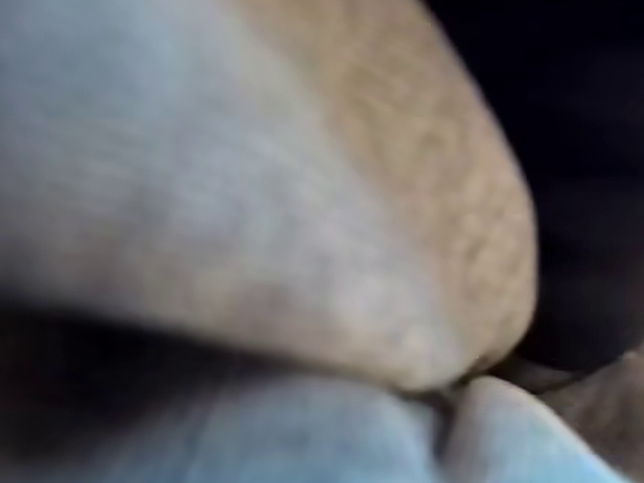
<question>What depth would a depth sensor at the camera report for the point at (125, 360)?</question>
<answer>0.054 metres</answer>
<question>What's the camera's distance to the point at (325, 362)?</question>
<answer>0.054 metres</answer>
<question>In this picture, how far from the camera is the point at (640, 107)?</question>
<answer>0.060 metres</answer>
<question>Is the gap between the camera and the point at (290, 135) smaller than 0.028 metres?</question>
<answer>no</answer>
<question>What's the distance from my viewpoint to the point at (122, 156)?</question>
<answer>0.042 metres</answer>
